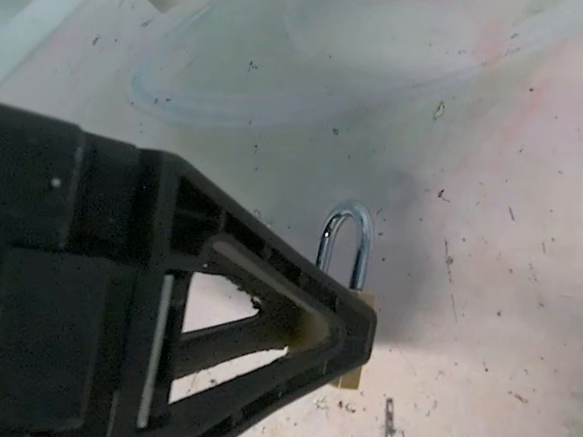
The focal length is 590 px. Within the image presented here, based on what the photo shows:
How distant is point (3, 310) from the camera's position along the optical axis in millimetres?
94

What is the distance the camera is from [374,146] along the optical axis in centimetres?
24.6

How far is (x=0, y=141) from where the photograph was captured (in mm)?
93

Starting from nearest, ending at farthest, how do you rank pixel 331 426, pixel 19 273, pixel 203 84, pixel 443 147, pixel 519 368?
pixel 19 273 < pixel 519 368 < pixel 331 426 < pixel 443 147 < pixel 203 84

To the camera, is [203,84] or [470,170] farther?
[203,84]

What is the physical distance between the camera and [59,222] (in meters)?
0.10

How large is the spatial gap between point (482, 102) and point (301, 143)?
82 millimetres

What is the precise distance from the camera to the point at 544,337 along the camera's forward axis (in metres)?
0.18

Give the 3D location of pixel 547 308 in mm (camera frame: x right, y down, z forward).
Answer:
(84, 27, 180)

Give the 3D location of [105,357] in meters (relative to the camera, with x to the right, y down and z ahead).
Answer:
(-0.033, 0.024, 0.112)

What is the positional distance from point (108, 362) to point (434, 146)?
157 mm

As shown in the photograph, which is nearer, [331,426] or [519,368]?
[519,368]

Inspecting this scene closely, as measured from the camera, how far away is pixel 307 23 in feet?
0.99

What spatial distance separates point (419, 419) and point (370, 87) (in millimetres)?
137

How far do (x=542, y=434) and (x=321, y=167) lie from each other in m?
0.14

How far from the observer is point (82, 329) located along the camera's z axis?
0.10 metres

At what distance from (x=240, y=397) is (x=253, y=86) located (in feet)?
0.63

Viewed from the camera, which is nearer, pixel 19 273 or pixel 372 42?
pixel 19 273

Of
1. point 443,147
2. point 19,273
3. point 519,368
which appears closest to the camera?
point 19,273

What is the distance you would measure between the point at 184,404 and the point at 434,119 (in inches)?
5.94

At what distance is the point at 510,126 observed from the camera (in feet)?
0.71

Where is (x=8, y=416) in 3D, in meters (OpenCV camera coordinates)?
(-0.041, 0.028, 0.094)

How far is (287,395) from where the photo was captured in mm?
148
